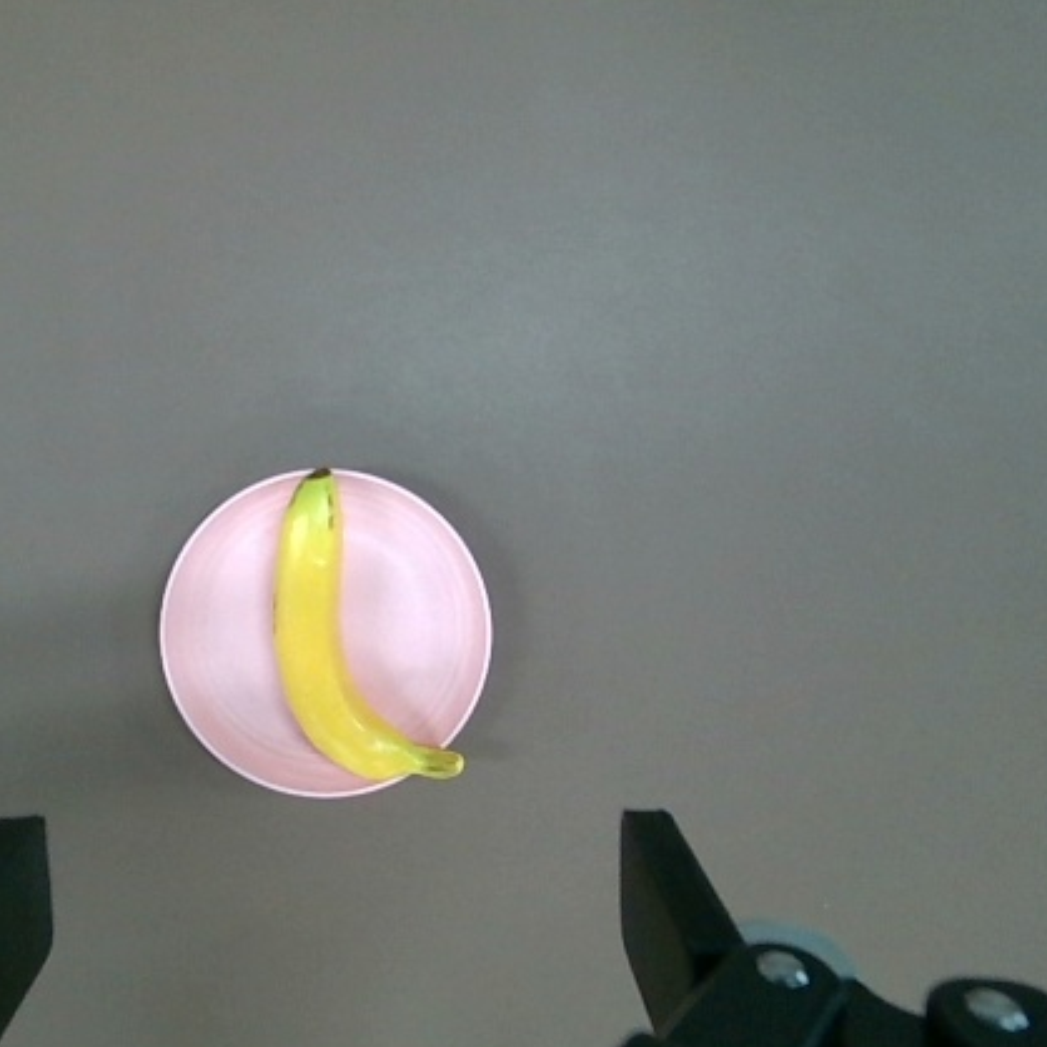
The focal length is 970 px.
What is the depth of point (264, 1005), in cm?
61.1
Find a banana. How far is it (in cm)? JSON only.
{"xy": [329, 705], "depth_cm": 56.6}
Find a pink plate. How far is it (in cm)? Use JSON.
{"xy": [419, 624], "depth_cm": 59.8}
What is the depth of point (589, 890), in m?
0.61
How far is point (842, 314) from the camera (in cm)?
59.9
